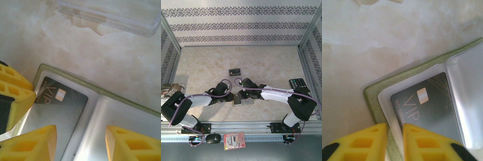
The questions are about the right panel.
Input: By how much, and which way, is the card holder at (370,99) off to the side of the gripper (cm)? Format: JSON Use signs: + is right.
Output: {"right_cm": -1.7}
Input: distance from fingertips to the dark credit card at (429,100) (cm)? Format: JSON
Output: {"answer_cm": 3.7}
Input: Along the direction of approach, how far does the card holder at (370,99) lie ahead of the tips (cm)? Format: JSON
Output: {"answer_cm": 0.7}
